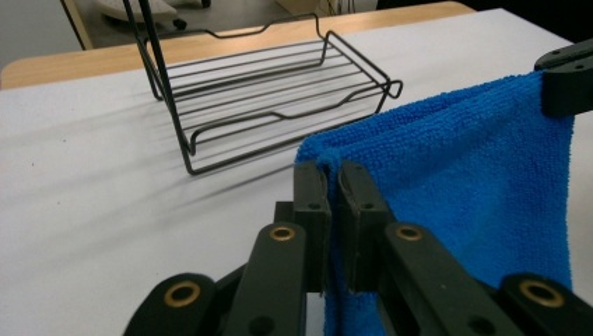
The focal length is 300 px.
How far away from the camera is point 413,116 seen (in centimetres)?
12.1

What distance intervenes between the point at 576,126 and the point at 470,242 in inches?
13.04

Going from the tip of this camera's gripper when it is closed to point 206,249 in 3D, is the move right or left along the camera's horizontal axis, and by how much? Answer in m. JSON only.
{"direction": "left", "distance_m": 0.070}

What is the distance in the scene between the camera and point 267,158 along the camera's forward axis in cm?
26.4

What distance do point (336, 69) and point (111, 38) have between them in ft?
5.028

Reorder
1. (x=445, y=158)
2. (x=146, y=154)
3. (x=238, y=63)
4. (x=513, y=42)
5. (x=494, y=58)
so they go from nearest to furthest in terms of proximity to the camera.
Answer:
(x=445, y=158) < (x=146, y=154) < (x=238, y=63) < (x=494, y=58) < (x=513, y=42)

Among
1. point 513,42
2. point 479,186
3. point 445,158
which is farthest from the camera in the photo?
point 513,42

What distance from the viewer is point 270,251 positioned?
0.063 m

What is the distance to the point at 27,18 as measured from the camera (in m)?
1.007

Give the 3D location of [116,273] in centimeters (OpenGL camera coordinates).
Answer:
(-11.1, -6.5, -18.6)

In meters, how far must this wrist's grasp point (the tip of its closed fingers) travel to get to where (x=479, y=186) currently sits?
0.085

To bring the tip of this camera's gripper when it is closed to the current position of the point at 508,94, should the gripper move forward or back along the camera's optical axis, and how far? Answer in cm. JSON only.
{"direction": "forward", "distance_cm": 2.0}

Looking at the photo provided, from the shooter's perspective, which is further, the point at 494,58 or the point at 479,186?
the point at 494,58

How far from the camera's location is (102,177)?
0.231 m

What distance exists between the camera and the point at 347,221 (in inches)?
3.09

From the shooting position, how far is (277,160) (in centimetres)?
26.4

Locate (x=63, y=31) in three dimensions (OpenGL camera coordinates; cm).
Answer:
(-83.6, 49.0, -107.8)

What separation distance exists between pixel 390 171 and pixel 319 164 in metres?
0.026

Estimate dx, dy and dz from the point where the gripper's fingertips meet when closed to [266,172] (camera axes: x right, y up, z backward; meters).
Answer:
(-0.035, 0.004, -0.140)

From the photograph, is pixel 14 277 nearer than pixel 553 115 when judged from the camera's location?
No

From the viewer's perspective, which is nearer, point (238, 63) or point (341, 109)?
point (341, 109)

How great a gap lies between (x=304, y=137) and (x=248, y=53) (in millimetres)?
161

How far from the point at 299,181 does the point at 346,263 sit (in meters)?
0.025

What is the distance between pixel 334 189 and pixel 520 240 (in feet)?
0.423

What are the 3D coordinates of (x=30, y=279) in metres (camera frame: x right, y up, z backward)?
(-0.158, -0.066, -0.178)

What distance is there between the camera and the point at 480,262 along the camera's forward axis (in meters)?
0.158

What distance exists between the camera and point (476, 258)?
0.156 m
